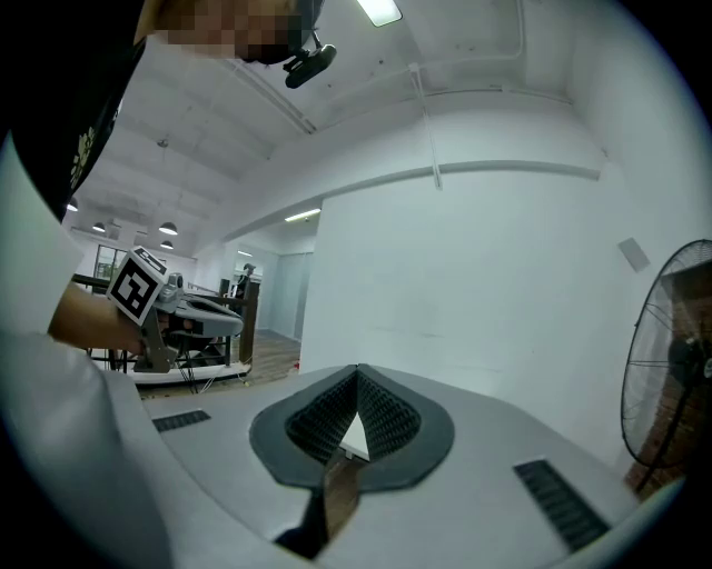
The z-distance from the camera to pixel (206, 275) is 3.849 m.
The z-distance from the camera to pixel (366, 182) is 1.252 m.
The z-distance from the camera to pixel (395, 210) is 1.125 m.
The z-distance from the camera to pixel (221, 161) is 2.512 m.
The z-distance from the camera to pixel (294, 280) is 4.507 m.
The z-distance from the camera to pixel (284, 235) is 4.803 m.
